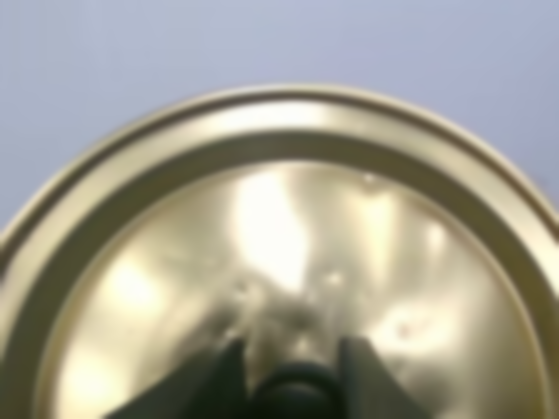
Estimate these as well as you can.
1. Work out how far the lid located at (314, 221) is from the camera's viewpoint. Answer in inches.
6.0
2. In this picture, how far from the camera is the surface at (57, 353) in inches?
6.2
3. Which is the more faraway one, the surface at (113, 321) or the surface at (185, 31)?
surface at (185, 31)
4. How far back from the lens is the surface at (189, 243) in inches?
6.1
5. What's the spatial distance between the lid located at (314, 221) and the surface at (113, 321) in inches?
2.5
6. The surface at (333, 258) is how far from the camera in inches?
5.9
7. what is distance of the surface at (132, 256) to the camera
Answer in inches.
6.2
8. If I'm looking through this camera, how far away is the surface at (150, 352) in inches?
6.0
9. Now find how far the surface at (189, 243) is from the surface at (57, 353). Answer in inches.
1.9
